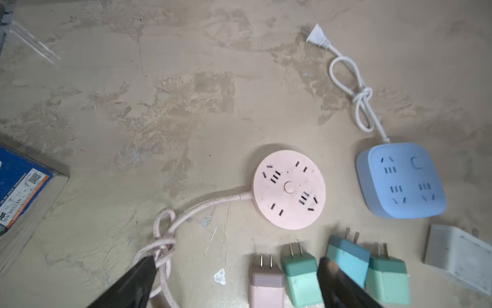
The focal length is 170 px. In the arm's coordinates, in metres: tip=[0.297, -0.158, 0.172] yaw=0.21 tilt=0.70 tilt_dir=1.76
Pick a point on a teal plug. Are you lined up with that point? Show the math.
Teal plug: at (346, 252)
Where the gripper would land if lowered vertically: (232, 214)
Error right in the image ~ 0.145 m
Error up in the image ~ -0.043 m
Image right, in the arm's axes = (cos(yaw), sin(yaw)) = (cos(0.21), sin(0.21)) = (0.978, 0.208)
Image up, in the arm's axes = (-sin(yaw), cos(yaw)) = (-0.208, 0.978)
Move = error right * image right + error up * image up = 0.145 * (0.978, 0.208) + (-0.043) * (-0.208, 0.978) = (0.151, -0.012) m
New position = tip + move = (0.297, -0.158) + (0.151, -0.012) = (0.448, -0.170) m
Length of the move = sqrt(0.151**2 + (-0.012)**2) = 0.151 m
Lined up (within 0.02 m)? 0.151 >= 0.02, so no
